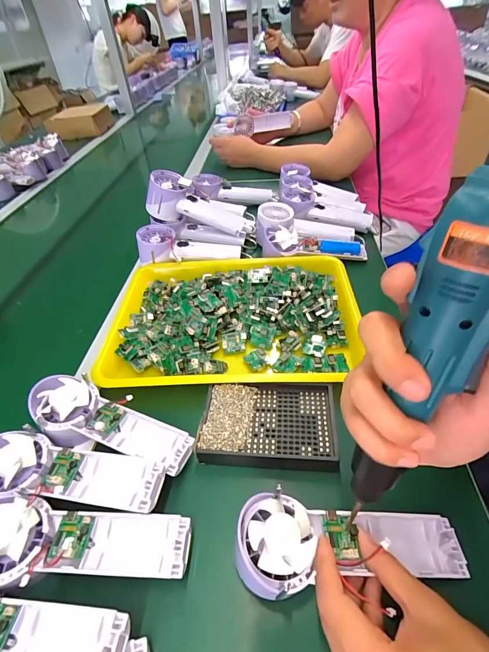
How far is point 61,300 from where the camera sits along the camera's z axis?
1002 mm

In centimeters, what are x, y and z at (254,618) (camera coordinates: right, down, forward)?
(0.8, 22.2, 25.5)

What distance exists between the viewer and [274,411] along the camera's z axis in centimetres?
36.2

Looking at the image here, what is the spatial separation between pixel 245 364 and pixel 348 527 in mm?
207

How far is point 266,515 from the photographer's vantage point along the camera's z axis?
0.819 ft

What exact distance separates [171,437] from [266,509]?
0.125 meters

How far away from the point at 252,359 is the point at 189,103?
2.567 metres

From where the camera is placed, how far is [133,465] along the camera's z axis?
0.299m

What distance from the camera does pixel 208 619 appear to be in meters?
0.254

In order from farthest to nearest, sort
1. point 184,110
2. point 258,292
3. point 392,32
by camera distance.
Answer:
1. point 184,110
2. point 392,32
3. point 258,292

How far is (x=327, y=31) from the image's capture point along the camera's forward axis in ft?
5.344

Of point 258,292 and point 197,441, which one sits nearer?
point 197,441

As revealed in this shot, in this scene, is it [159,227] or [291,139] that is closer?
[159,227]

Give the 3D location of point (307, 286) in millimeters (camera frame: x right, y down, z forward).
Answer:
(92, -58, 489)

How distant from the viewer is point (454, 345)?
16.3 centimetres

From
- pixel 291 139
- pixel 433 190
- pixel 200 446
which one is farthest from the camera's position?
pixel 291 139

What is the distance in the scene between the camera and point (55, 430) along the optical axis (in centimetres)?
33.4

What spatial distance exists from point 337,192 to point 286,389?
0.498 meters

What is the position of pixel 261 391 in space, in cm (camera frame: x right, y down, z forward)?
(1.9, 7.4, 37.9)

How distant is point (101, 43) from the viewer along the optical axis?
1586mm

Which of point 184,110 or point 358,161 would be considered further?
point 184,110

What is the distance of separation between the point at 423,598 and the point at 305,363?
0.778ft

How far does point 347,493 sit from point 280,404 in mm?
106
